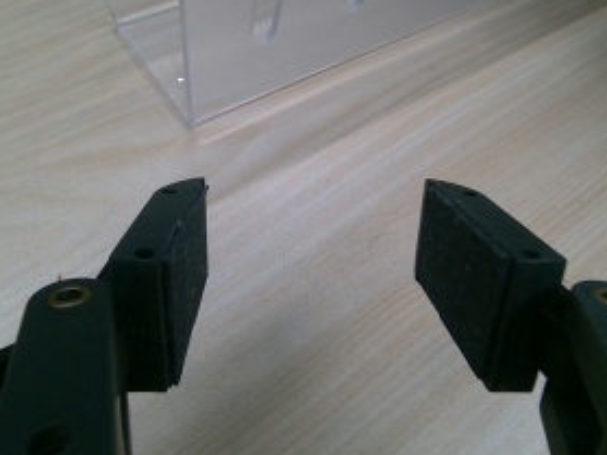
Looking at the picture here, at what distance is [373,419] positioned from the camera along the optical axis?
5.07 inches

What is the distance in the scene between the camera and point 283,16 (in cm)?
15.2

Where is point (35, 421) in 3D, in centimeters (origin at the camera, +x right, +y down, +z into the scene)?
(-2.8, 2.1, 4.9)

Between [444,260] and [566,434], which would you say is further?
[444,260]

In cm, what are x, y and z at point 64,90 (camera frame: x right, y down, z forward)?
(-8.9, -5.1, 17.1)

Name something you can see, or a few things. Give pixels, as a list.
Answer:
- clear plastic rack (312,11)

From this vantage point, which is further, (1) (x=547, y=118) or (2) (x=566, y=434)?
(1) (x=547, y=118)

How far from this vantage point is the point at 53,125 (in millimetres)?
162

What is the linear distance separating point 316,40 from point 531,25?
0.413 ft

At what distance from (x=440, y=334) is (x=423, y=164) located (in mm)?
65

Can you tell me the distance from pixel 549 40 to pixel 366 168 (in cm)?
13.0

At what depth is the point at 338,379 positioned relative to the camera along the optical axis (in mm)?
133

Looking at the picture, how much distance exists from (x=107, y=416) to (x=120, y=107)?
14.4cm

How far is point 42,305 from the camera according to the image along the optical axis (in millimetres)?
67

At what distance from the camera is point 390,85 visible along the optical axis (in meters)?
0.196

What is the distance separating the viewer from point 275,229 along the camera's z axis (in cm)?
15.4

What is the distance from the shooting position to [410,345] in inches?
5.54
